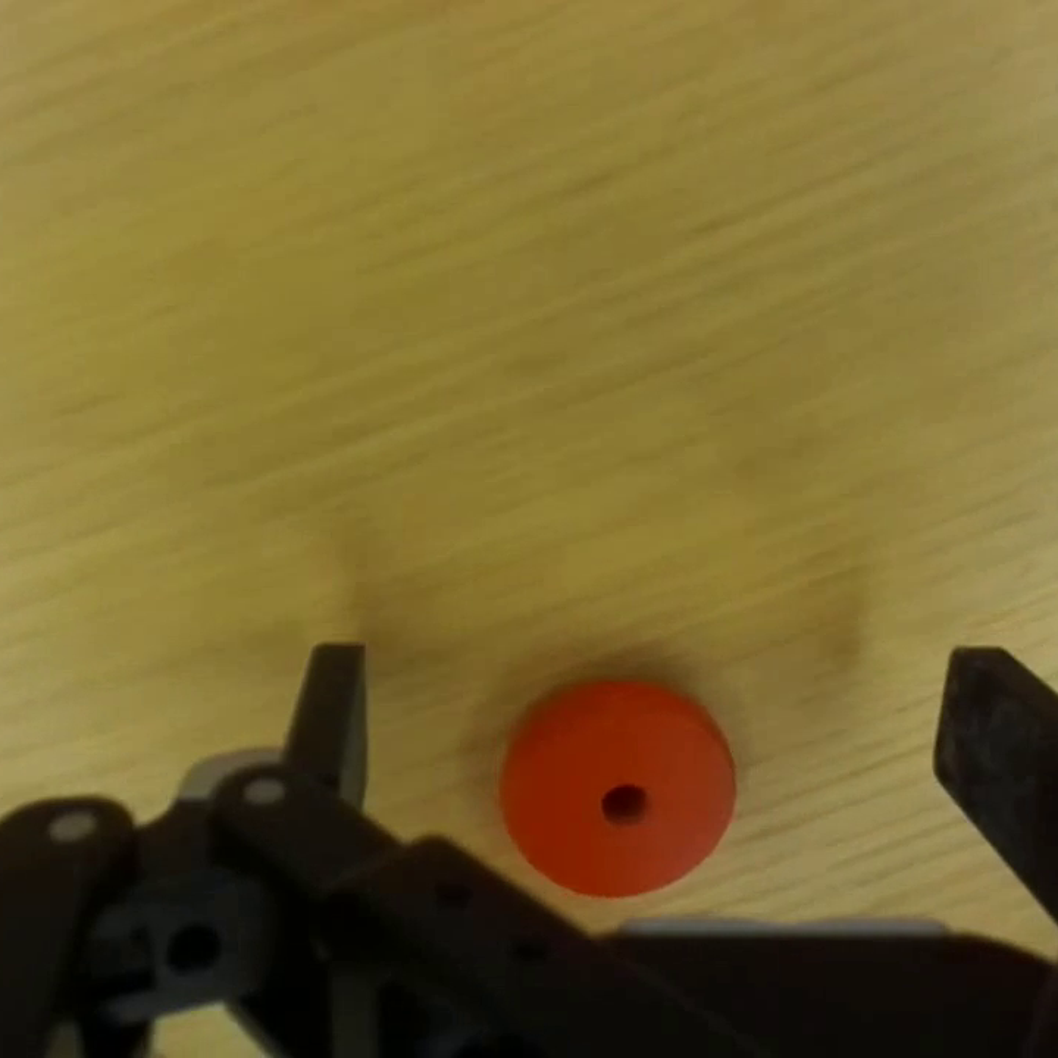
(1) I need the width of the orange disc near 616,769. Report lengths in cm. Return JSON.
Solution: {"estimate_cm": 3.7}
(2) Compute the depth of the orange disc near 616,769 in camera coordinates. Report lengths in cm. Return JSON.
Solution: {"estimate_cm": 17.0}
